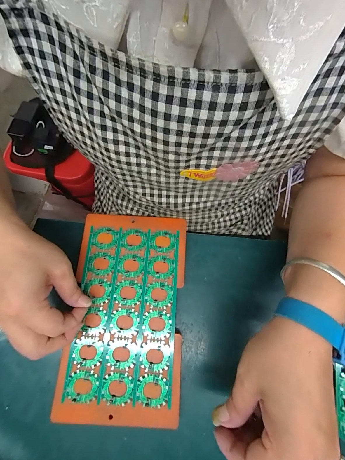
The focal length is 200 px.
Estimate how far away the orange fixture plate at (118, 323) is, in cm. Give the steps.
Edges: (125, 215), (113, 426)
Real size ≈ 26.8 cm
Size in the image = sqrt((125 - 113)^2 + (426 - 215)^2) = 211 px
Distance = focal length * real size / size in the image = 200 * 26.8 / 211 = 25.4 cm
